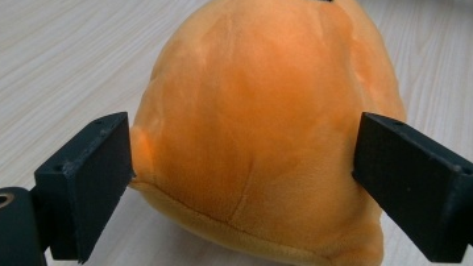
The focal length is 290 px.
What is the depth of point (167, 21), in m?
0.290
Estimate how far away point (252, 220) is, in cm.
9.5
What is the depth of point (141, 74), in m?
0.241
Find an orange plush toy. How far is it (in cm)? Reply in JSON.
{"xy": [272, 71], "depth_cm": 8.7}
